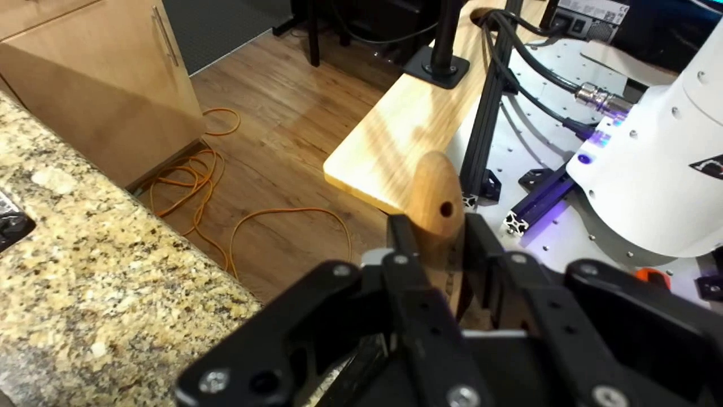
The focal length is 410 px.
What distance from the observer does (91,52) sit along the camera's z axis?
114.4 cm

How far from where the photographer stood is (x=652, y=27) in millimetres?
639

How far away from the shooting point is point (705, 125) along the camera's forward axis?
333 millimetres

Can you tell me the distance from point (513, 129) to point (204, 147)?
4.882 ft

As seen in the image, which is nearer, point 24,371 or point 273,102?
point 24,371

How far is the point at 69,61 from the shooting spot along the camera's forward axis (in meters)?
1.111

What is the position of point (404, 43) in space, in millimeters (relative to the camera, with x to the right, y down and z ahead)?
(206, -816, 2105)

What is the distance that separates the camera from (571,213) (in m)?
0.472

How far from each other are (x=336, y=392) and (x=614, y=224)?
12.69 inches

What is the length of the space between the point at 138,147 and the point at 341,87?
967 mm

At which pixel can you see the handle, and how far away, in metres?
[435, 193], 0.162 metres

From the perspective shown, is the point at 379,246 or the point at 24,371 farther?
the point at 379,246

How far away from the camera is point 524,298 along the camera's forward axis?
10.0 centimetres

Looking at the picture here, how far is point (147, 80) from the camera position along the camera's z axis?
1.334 meters

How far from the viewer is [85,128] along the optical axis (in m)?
1.252

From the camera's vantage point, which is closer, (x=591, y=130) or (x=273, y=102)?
(x=591, y=130)

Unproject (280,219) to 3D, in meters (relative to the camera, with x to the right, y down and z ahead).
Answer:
(-0.312, 0.055, 1.545)

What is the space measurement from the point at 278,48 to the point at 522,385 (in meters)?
2.346
